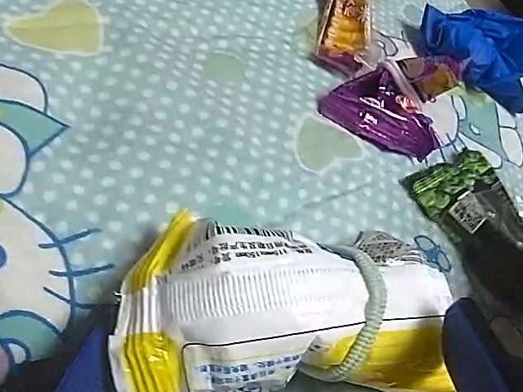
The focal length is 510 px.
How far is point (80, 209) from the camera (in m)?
0.13
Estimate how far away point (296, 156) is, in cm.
18.1
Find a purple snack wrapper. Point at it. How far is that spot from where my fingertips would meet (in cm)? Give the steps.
Where the fingertips would meet: at (276, 320), depth ≈ 13.1 cm
Purple snack wrapper: at (367, 102), depth ≈ 20.1 cm
Ahead = object depth - fingertip depth = 20.1 - 13.1 = 7.0 cm
Right of the fingertips ≈ 3.6 cm
Down from the fingertips ≈ -6.9 cm
Straight-line distance = √(ahead² + right² + down²) = √(7.0² + 3.6² + (-6.9)²) = 10.5 cm
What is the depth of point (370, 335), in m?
0.11
